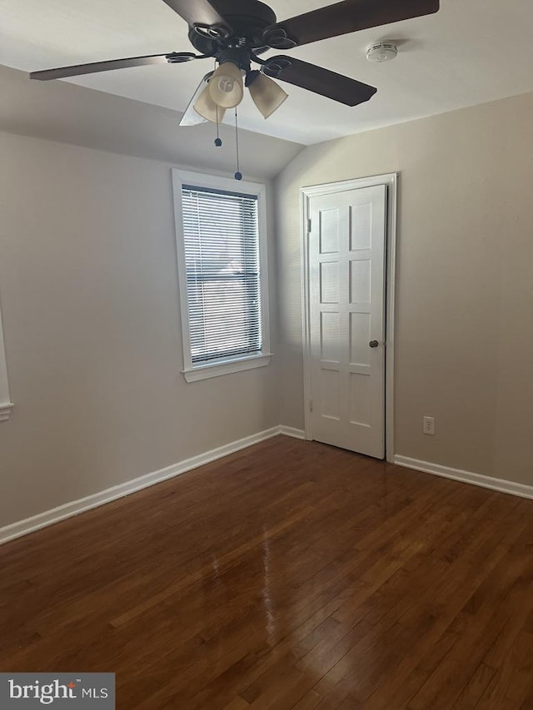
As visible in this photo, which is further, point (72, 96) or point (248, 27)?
point (72, 96)

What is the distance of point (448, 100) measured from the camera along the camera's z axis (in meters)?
2.87

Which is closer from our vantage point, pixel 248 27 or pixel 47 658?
pixel 248 27

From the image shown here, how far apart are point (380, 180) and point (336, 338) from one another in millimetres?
1235

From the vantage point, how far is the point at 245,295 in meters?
4.05

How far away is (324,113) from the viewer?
3047mm

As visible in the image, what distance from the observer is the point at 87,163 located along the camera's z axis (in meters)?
2.94

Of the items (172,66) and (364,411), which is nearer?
(172,66)

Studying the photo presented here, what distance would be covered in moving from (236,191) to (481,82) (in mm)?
1885

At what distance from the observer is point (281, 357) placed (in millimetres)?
4359

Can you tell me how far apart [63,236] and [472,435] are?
2.93 m

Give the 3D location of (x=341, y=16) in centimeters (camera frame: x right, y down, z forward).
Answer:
(21, -95, 134)

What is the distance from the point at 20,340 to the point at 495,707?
2.77 meters

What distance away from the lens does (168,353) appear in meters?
3.50

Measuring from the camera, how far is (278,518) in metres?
2.92

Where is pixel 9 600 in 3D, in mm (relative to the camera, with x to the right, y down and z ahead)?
(-1207, 1154, 2248)

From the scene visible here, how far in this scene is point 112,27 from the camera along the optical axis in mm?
1908

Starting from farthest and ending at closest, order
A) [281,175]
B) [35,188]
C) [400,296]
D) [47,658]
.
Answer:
[281,175]
[400,296]
[35,188]
[47,658]

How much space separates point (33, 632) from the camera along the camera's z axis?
204 centimetres

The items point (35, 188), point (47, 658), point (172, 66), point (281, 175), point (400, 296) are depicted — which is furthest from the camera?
point (281, 175)

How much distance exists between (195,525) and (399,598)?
125 cm

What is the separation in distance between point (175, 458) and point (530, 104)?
10.7ft

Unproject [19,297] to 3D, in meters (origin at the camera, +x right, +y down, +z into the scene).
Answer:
(-1.40, -0.33, 2.72)
